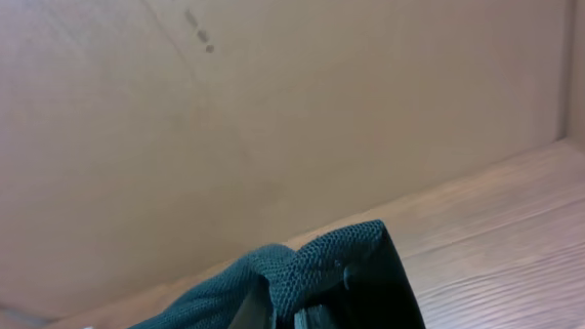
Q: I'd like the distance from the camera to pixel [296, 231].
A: 88.6 cm
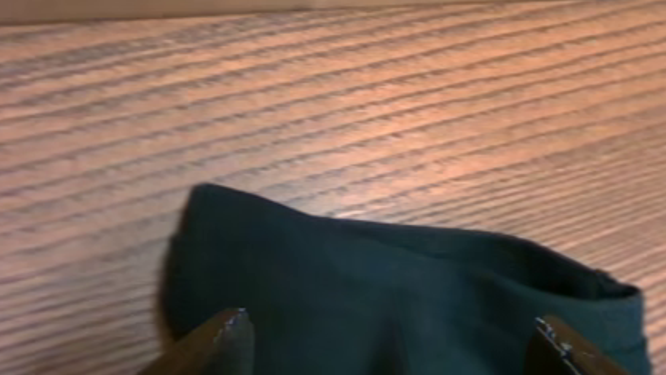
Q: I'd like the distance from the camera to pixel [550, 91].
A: 21.5 cm
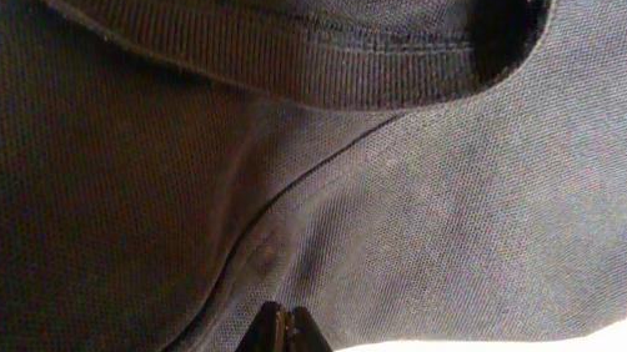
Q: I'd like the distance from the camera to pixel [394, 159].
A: 11.4 cm
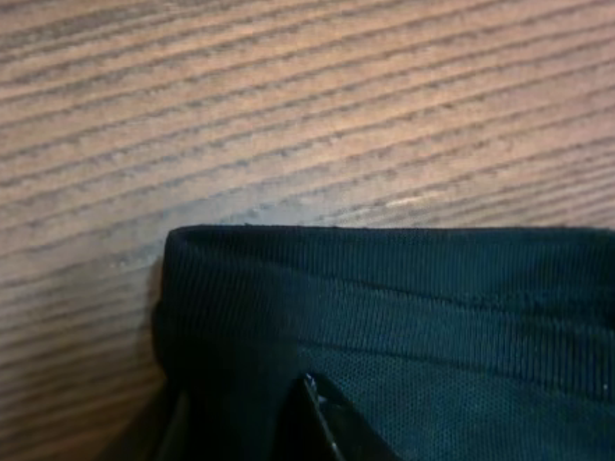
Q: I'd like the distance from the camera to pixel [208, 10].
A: 13.0 cm
